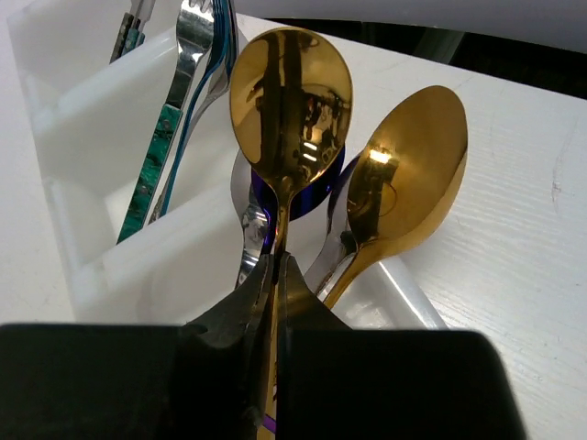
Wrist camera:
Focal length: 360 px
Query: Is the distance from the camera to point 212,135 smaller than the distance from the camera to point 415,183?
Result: no
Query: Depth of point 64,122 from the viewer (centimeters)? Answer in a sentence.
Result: Point 64,122 lies at roughly 22.8 centimeters from the camera.
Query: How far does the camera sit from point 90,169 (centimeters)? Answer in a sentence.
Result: Point 90,169 is at a depth of 26.1 centimeters.
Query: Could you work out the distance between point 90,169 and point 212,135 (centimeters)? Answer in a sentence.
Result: A string stretched from point 90,169 to point 212,135 would measure 9.2 centimeters.
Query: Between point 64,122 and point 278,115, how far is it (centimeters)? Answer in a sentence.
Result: A string stretched from point 278,115 to point 64,122 would measure 18.4 centimeters.
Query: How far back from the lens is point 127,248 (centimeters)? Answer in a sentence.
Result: The camera's distance to point 127,248 comes out to 17.4 centimeters.
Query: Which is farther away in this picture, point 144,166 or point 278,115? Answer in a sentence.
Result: In this photo, of point 144,166 and point 278,115, the more distant one is point 144,166.
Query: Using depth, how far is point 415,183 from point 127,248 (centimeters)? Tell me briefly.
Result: Straight-line distance, point 415,183 to point 127,248: 13.6 centimeters.
